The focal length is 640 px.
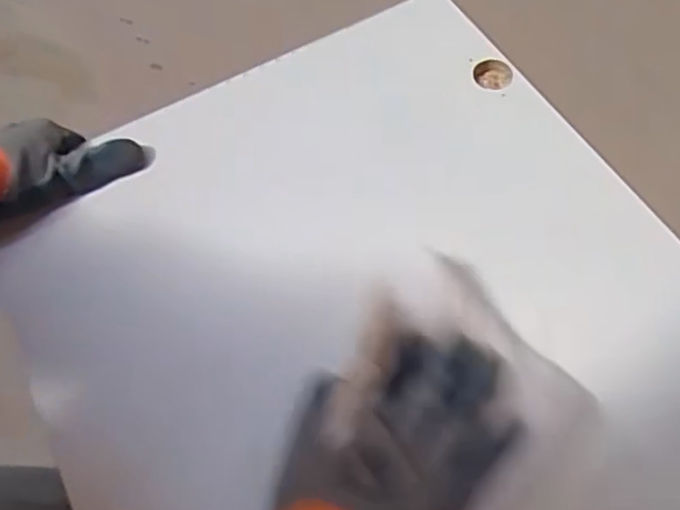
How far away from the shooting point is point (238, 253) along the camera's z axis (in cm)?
51.4

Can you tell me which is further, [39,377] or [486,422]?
[39,377]

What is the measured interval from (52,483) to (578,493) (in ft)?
1.449

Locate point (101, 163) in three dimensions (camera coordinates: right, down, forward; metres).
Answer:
(-0.178, -0.072, 0.533)

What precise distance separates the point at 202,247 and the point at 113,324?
8.2 cm

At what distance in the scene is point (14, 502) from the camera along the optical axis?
1.940 ft

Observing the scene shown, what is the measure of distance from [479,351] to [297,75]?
0.973 ft

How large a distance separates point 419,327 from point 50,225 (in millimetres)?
286

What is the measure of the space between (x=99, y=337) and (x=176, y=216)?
0.108 metres

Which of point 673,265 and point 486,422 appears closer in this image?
point 486,422

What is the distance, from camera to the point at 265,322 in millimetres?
473

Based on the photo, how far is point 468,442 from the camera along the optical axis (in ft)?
1.282

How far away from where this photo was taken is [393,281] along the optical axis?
1.484 ft

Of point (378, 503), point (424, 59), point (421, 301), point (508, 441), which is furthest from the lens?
point (424, 59)

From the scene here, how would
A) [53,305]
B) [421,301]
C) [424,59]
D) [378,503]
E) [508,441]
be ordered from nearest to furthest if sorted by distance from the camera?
1. [378,503]
2. [508,441]
3. [421,301]
4. [53,305]
5. [424,59]

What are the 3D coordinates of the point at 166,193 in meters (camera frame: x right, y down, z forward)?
(-0.132, -0.050, 0.539)

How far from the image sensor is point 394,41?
558mm

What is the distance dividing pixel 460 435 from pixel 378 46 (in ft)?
1.107

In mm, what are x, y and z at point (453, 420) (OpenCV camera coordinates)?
(71, 101, 393)

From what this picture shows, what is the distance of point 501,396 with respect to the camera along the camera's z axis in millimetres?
398

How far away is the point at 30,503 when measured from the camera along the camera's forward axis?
0.592 m

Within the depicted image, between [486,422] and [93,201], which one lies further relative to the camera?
[93,201]

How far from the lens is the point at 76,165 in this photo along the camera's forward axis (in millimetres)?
528
